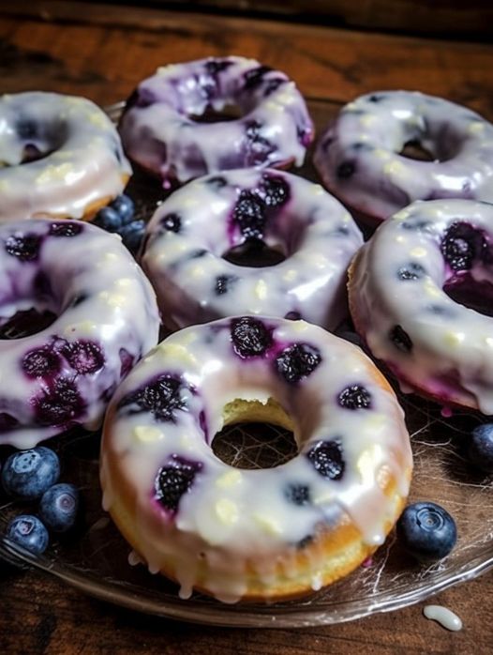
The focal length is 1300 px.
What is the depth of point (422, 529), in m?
0.39
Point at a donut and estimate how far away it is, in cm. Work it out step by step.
Pixel: (255, 504)
Edge pixels: (100, 464), (410, 453)
Apparent size = sqrt((410 - 100)^2 + (464 - 453)^2) = 310 px
Real size: about 9.1 cm
Depth = focal length * real size / apparent size = 1300 * 9.1 / 310 = 38.2 cm
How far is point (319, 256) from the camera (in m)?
0.46
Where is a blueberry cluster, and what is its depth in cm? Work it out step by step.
Pixel: (122, 221)
Edge pixels: (108, 205), (140, 246)
Apparent size = sqrt((140 - 108)^2 + (246 - 205)^2) = 52 px
Real size: about 2.0 cm
Depth = focal length * real size / apparent size = 1300 * 2.0 / 52 = 50.0 cm
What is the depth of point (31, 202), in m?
0.48
